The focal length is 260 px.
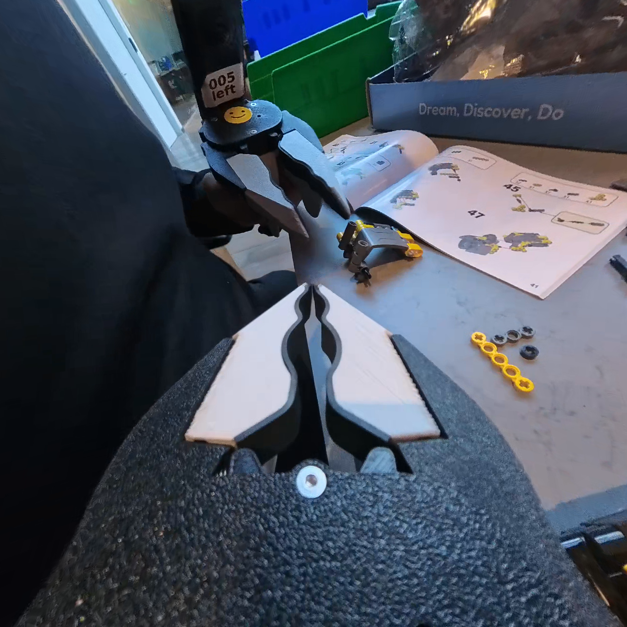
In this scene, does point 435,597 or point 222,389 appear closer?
point 435,597

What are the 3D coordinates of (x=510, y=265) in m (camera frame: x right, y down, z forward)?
(0.138, -0.033, 0.184)

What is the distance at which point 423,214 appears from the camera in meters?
0.232

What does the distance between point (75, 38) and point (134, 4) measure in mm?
6490

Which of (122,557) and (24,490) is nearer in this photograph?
(122,557)

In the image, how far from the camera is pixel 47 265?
0.370 feet

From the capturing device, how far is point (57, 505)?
0.104 m

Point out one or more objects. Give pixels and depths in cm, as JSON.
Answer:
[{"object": "dark box", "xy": [492, 112], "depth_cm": 27.2}]

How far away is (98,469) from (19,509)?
2.5 centimetres

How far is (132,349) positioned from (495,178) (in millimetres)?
314

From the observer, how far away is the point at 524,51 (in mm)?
252

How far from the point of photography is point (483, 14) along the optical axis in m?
0.276

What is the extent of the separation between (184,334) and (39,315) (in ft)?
0.226

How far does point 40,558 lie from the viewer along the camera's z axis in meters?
0.100

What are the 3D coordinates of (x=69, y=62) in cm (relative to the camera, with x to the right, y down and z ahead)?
(-13.6, -14.0, 14.7)

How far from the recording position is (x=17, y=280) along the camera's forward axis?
10.2 centimetres

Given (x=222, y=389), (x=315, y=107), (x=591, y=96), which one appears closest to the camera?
(x=222, y=389)

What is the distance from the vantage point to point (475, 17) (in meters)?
0.279
